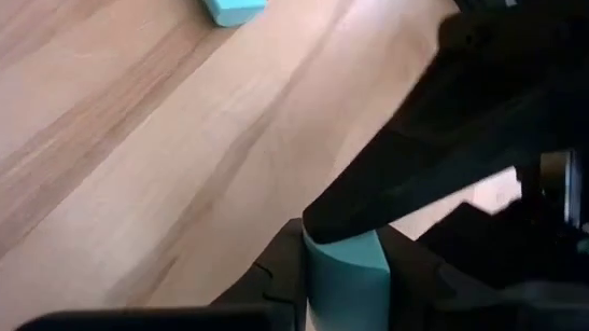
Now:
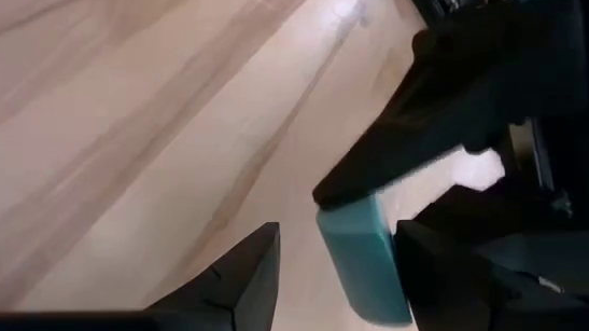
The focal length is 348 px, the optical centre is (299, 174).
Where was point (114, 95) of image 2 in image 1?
[79, 71]
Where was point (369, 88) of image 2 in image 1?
[380, 59]
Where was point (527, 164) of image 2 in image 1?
moved
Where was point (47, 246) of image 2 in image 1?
[2, 230]
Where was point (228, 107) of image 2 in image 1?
[212, 81]
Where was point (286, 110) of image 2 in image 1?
[281, 83]
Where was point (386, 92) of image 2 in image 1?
[400, 62]
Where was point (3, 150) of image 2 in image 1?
out of view
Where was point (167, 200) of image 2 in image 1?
[141, 180]
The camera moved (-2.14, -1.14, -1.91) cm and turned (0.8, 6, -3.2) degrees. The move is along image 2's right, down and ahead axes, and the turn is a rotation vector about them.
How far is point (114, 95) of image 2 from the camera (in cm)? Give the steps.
In image 1: (79, 71)
Lens distortion: small
Corrected for the turn = (79, 71) rotated by (-0.8, -6, 3.2) degrees = (32, 55)
Disparity in x = 32 - 114 = -82 px
Pixels from centre = 32 - 299 = -267 px
Depth = (focal length · move right - pixels from centre · move ahead) / disparity = (348 · (-2.14) - (-267) · (-1.91)) / (-82) = (-744.72 - 509.97) / (-82) = -1254.69 / (-82) = 15.3 cm
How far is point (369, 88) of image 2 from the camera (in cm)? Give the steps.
In image 1: (380, 59)
Lens distortion: small
Corrected for the turn = (380, 59) rotated by (-0.8, -6, 3.2) degrees = (348, 70)
Disparity in x = 348 - 369 = -21 px
Pixels from centre = 348 - 299 = 49 px
Depth = (focal length · move right - pixels from centre · move ahead) / disparity = (348 · (-2.14) - 49 · (-1.91)) / (-21) = (-744.72 - (-93.59)) / (-21) = -651.13 / (-21) = 31.0 cm
